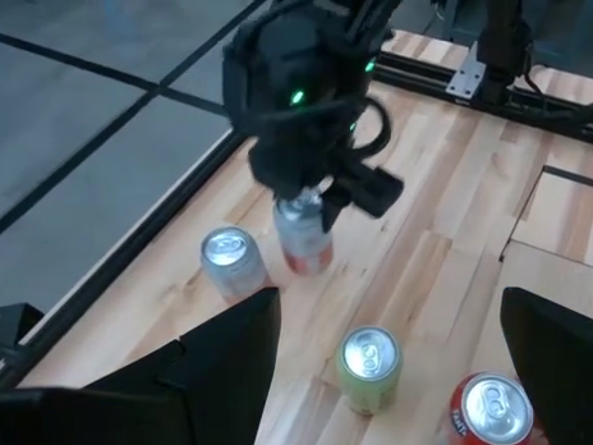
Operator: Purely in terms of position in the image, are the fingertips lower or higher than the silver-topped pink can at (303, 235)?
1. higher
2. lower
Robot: 2
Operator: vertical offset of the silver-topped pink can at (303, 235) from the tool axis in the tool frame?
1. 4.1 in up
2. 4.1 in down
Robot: 2
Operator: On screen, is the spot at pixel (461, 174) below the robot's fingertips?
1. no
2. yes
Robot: 1
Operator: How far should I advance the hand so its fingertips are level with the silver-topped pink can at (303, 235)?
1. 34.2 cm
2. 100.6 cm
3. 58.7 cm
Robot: 1
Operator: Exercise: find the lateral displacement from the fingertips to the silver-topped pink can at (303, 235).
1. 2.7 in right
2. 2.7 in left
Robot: 2
